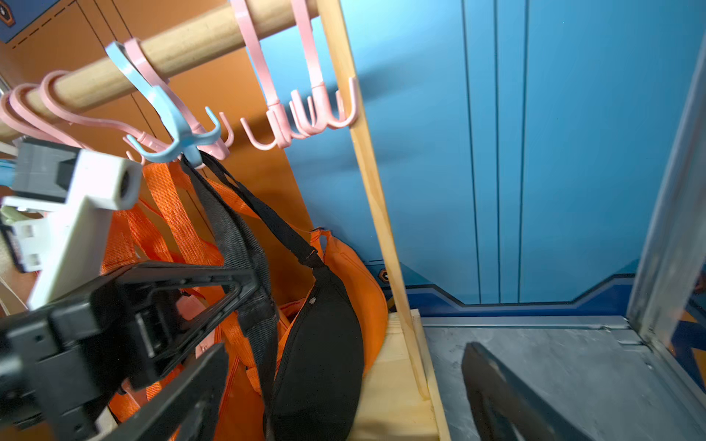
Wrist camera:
Laterally, the wooden rail located at [183, 46] lies away from the gripper tips by 0.130m to the left.
Along the gripper's pointing direction, the black bag located at [317, 362] lies ahead of the fingertips by 0.220m.
To grasp the blue hook located at [172, 126], the jaws have to slide left.
The up/down move of the end effector in its own frame that lines it up with the black bag located at [317, 362] is 0.326m down.
Right now, the hanging orange bag located at [368, 282] is 0.418m from the gripper tips.
The side offset from the fingertips to the black bag located at [317, 362] works out to 0.052m to the left.
As shown by the wrist cam, the gripper reaches the blue hook located at [172, 126] in aim by moving up.
